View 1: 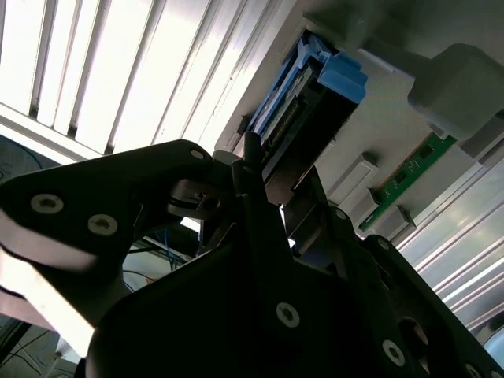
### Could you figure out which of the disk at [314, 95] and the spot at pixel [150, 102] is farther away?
The spot at pixel [150, 102].

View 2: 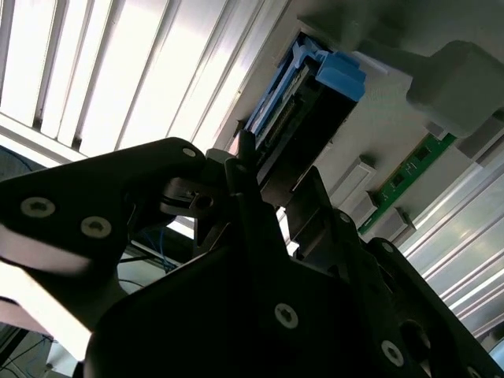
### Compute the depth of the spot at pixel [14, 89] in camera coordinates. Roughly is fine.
About 288 mm.

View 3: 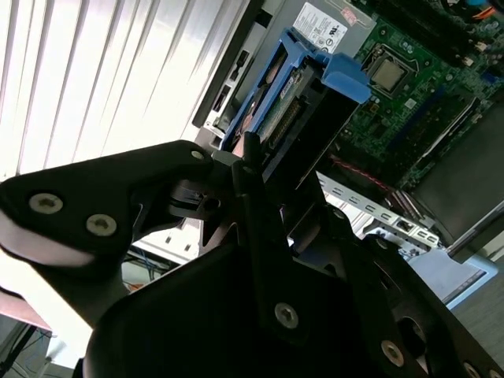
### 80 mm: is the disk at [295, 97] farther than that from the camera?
Yes.

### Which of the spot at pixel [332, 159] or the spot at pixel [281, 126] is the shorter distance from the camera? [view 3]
The spot at pixel [281, 126].

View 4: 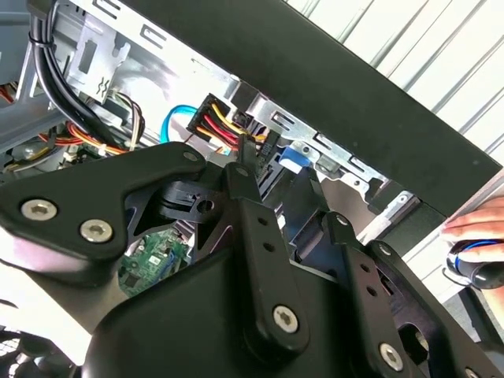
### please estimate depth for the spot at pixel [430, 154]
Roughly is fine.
About 149 mm.

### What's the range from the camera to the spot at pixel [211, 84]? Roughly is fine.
About 144 mm.

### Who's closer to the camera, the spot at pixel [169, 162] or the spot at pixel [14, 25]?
The spot at pixel [169, 162].

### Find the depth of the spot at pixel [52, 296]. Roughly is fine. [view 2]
About 64 mm.

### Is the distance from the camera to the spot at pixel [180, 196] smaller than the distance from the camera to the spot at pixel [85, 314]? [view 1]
No.

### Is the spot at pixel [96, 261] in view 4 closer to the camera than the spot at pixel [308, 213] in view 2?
Yes.

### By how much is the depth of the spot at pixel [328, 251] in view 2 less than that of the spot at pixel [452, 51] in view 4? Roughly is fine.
174 mm.

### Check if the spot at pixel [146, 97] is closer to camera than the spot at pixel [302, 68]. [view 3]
No.

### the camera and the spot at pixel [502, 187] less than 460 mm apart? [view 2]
Yes.

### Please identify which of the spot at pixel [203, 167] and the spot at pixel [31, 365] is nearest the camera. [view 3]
The spot at pixel [203, 167].

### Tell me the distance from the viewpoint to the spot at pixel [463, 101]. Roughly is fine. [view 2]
About 121 mm.

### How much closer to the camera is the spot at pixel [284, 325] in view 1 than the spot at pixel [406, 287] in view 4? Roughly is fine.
41 mm.

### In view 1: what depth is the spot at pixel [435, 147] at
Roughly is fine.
About 254 mm.

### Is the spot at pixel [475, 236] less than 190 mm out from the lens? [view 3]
No.

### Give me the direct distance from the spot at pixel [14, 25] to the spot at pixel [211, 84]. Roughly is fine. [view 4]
About 201 mm.

